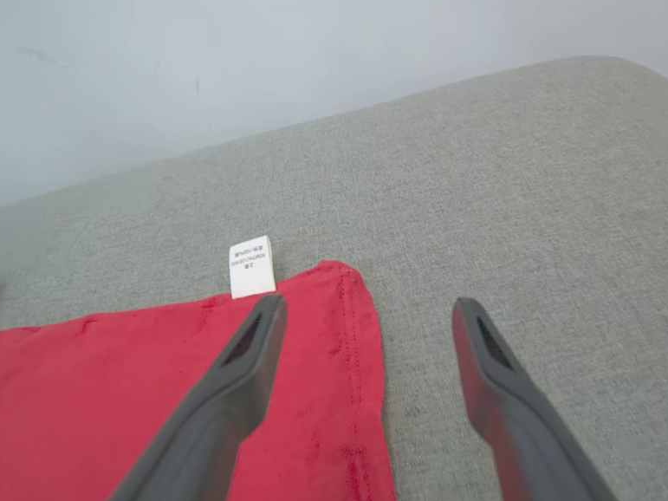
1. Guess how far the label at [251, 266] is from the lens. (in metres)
0.246 metres
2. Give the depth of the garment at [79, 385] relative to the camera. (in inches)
9.3 inches
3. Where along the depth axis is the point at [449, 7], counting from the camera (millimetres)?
507 millimetres
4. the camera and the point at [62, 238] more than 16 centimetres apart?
yes
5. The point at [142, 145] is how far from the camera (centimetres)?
61.3 centimetres
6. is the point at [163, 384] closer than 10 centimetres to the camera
no
